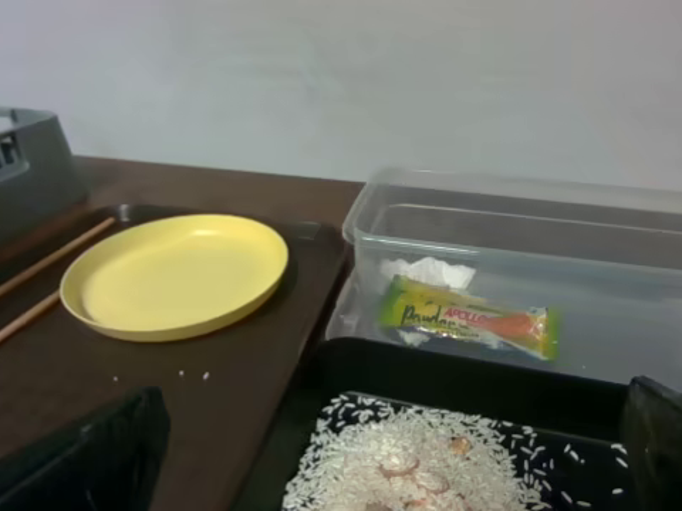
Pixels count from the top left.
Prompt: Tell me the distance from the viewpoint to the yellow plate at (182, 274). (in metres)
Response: About 0.420 m.

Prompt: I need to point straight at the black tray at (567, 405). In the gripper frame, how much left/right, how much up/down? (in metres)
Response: Right by 0.109 m, down by 0.127 m.

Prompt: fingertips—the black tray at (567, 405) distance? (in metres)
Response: About 0.219 m.

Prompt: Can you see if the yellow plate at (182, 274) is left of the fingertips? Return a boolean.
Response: True

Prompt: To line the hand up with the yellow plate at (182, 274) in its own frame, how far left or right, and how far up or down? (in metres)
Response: Left by 0.187 m, down by 0.121 m.

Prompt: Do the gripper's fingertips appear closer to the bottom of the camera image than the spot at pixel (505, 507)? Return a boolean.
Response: False.

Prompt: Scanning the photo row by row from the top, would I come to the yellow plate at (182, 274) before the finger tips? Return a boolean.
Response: True.

